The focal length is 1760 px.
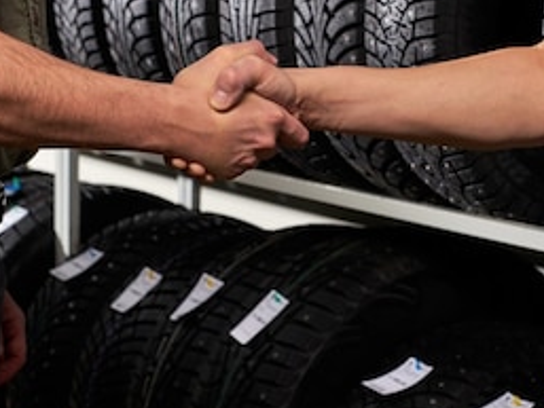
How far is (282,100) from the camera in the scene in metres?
2.39

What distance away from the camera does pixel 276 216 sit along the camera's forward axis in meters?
4.62

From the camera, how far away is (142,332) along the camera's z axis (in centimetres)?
354

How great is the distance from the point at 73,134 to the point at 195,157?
27cm

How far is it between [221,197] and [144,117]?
259 centimetres

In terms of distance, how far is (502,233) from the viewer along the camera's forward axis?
3063 mm

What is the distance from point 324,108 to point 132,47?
1.35m

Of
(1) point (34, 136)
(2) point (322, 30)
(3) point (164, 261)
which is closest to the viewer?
(1) point (34, 136)

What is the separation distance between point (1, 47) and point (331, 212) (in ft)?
7.98

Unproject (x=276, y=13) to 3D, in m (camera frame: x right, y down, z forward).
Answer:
(0.01, -0.35, 3.24)

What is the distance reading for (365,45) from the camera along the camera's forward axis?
3.06 m

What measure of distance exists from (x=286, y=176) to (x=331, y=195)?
259mm

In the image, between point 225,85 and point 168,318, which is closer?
point 225,85

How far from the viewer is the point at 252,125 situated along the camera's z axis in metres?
2.34

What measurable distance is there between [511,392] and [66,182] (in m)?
1.43

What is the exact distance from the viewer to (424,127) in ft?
7.48

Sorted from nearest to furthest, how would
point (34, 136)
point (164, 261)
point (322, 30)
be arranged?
point (34, 136) < point (322, 30) < point (164, 261)

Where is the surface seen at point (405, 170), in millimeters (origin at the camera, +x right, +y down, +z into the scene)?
(243, -62, 3198)

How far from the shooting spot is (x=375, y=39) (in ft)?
9.85

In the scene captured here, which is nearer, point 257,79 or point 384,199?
point 257,79

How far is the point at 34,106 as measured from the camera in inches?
79.7

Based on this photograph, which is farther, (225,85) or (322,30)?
(322,30)

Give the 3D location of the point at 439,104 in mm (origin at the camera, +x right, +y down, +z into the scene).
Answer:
(216, -129, 2267)
